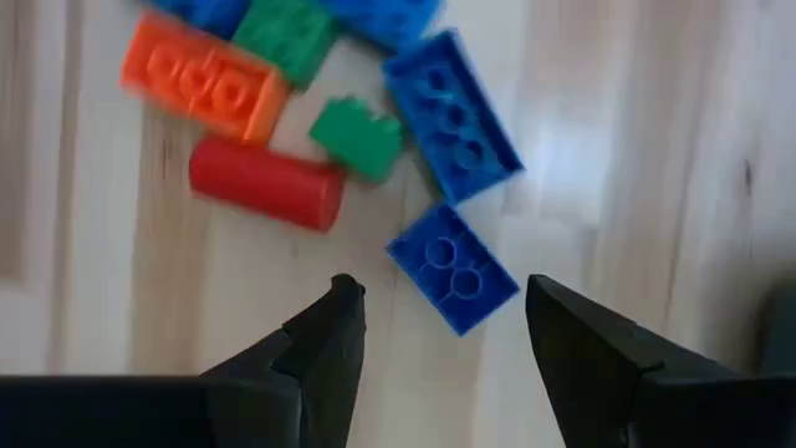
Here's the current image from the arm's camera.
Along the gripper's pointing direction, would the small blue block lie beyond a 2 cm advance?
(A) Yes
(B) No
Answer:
A
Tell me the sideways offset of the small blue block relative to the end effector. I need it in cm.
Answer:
0.7 cm right
